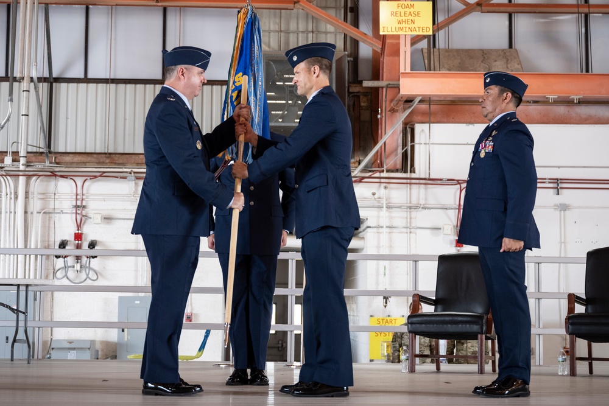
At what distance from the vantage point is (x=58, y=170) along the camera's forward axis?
10688 millimetres

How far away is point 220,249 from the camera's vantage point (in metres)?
3.89

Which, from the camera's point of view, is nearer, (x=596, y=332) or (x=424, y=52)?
(x=596, y=332)

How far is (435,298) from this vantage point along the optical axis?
576 cm

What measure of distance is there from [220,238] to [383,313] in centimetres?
717

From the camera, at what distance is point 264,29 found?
1137 cm

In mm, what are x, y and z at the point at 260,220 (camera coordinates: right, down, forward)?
(-249, 100, 3850)

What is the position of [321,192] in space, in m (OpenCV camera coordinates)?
(0.08, -0.05, 3.14)

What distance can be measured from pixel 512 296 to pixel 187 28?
9226 mm

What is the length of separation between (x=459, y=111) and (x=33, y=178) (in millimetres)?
6930

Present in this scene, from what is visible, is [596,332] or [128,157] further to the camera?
[128,157]

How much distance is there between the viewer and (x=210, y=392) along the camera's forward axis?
10.4 ft

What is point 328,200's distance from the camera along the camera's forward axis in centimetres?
313

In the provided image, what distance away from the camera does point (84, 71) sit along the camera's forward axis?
11.4 meters

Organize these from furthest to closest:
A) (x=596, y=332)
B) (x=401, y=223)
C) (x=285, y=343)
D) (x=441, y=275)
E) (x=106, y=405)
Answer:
(x=285, y=343) → (x=401, y=223) → (x=441, y=275) → (x=596, y=332) → (x=106, y=405)

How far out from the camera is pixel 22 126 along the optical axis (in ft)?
32.5

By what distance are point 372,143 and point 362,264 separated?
202 cm

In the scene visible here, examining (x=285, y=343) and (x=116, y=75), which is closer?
(x=116, y=75)

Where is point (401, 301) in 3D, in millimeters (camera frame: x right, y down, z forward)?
(1507, 1540, 10664)

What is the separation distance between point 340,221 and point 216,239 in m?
1.03

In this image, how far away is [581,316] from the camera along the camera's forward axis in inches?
187

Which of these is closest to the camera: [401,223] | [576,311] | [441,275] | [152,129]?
[152,129]

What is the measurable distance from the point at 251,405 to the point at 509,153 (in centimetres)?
173
